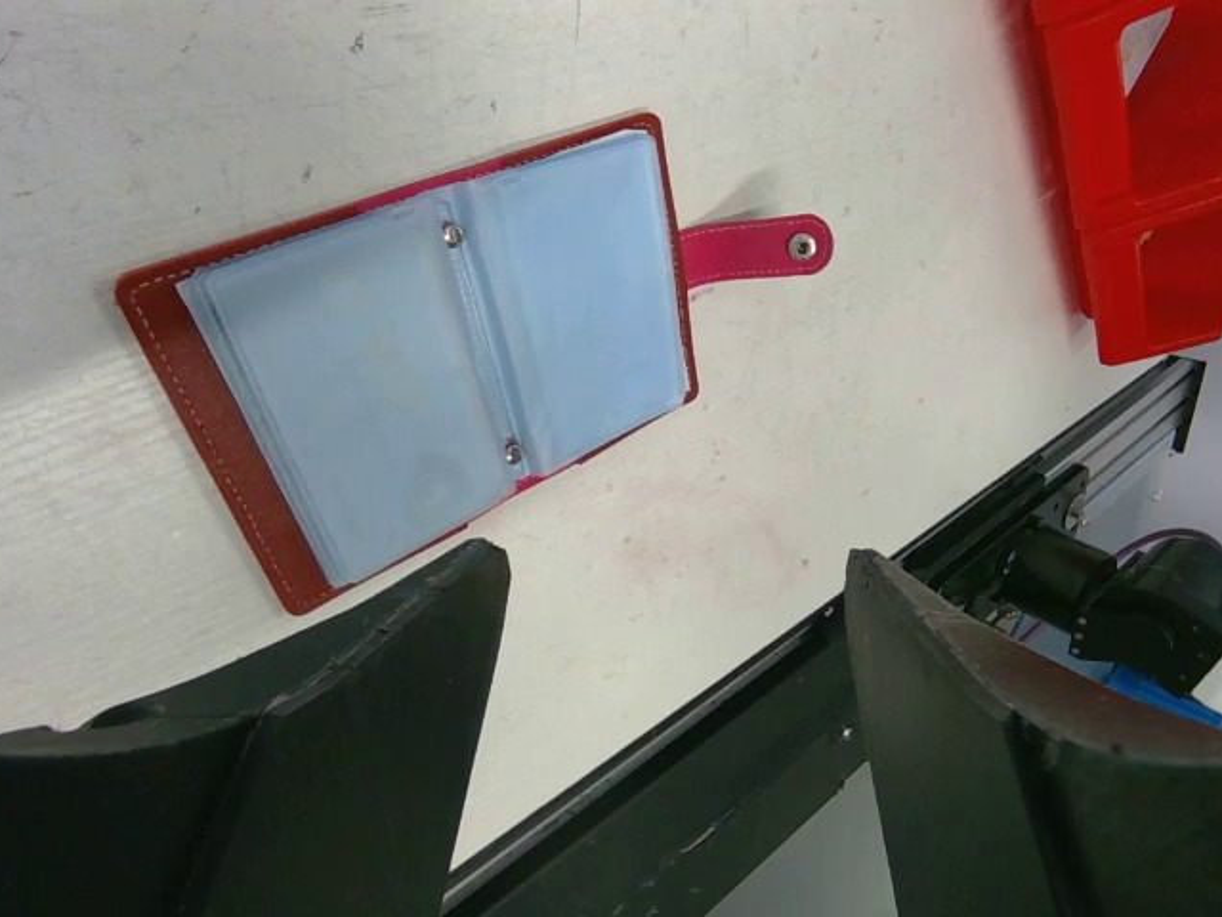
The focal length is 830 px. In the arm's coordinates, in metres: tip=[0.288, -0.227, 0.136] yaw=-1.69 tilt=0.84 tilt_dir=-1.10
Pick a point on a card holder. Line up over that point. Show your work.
Card holder: pixel (421, 344)
Where the gripper would land: (393, 389)
Error right in the image ≈ 0.010 m
Error up in the image ≈ 0.010 m
Image right, in the arm's axes = (cos(yaw), sin(yaw)) = (cos(-1.69), sin(-1.69)) = (-0.119, -0.993)
Image up, in the arm's axes = (-sin(yaw), cos(yaw)) = (0.993, -0.119)
Move = error right × image right + error up × image up = 0.010 × (-0.119, -0.993) + 0.010 × (0.993, -0.119) = (0.009, -0.011) m
Goal = tip + move = (0.288, -0.227) + (0.009, -0.011) = (0.297, -0.238) m
Length of the move = √(0.009² + (-0.011)²) = 0.014 m
Lined up before moving (within 0.02 m)? 0.014 < 0.02, so yes
